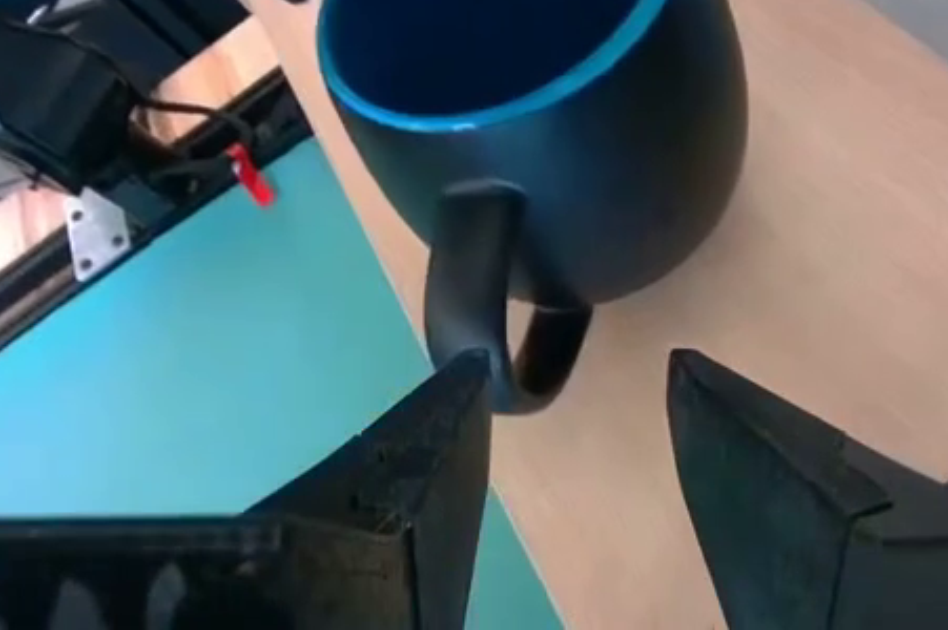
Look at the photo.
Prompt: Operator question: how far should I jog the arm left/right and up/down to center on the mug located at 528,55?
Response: 0.8 centimeters left, 4.3 centimeters up.

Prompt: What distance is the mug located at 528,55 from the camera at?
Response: 20.2 centimeters.

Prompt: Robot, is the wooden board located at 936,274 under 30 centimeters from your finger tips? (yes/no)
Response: Yes.

